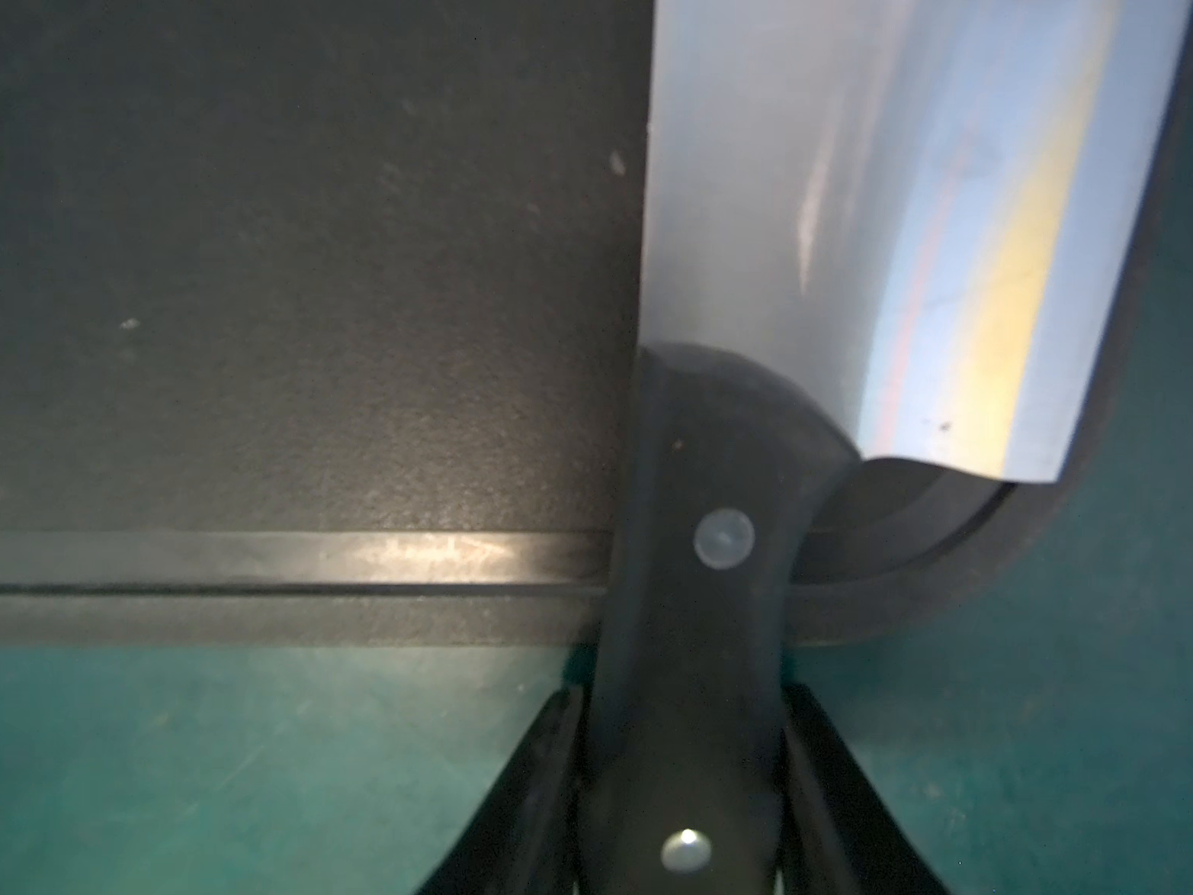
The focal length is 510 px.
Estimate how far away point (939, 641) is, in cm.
9.3
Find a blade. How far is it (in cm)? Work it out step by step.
Position in the image: (955, 192)
Edge pixels: (646, 216), (1128, 242)
Size in the image = √((1128 - 646)² + (242 - 216)²) = 483 px
Real size ≈ 7.0 cm
Distance = focal length · real size / size in the image = 510 · 7.0 / 483 = 7.4 cm
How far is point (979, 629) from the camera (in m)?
0.093
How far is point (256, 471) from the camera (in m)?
0.082
